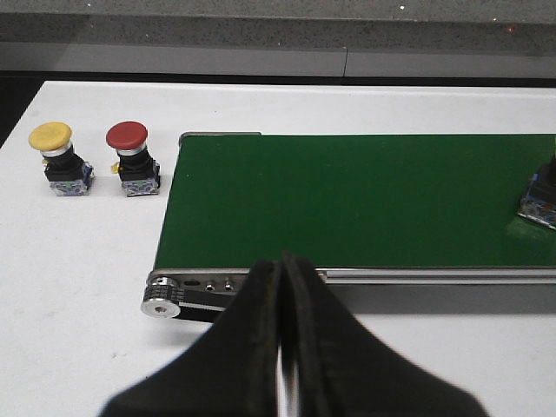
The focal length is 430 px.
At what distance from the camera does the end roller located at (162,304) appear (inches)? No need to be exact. 12
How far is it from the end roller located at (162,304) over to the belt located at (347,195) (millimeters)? 172
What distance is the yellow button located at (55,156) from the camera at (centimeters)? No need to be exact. 41
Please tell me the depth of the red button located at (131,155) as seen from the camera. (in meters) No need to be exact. 0.41
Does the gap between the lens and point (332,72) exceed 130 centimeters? Nope.
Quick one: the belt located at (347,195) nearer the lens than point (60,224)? Yep.
